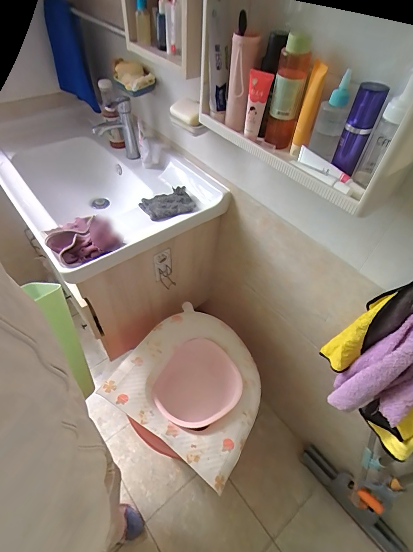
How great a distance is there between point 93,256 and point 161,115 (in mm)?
509

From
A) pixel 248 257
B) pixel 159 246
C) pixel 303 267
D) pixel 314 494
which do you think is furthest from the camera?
pixel 314 494

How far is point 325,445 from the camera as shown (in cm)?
101.3

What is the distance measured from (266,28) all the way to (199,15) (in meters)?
0.12

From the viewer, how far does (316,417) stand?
99.2 cm

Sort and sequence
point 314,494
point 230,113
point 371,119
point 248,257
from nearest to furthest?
1. point 371,119
2. point 230,113
3. point 248,257
4. point 314,494

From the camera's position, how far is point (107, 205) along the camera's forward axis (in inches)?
41.07

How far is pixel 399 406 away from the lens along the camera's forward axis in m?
0.57

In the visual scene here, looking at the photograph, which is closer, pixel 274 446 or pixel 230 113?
pixel 230 113

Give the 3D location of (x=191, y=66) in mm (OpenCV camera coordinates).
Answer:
(-31, -414, 595)

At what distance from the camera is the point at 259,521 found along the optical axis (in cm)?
98.2

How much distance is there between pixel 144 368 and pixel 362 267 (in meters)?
0.57

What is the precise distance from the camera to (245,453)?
42.90 inches

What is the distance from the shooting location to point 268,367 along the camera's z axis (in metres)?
1.10

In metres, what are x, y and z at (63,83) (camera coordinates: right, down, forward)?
(-0.494, -0.665, 1.042)

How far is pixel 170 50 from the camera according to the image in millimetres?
641

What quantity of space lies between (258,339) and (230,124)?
719 mm

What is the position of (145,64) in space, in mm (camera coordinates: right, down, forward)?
(-167, -580, 826)

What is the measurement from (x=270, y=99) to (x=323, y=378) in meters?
0.71

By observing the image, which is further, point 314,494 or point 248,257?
point 314,494

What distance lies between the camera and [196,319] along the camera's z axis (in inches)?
37.52

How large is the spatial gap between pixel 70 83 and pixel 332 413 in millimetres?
1362

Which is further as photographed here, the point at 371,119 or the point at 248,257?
the point at 248,257
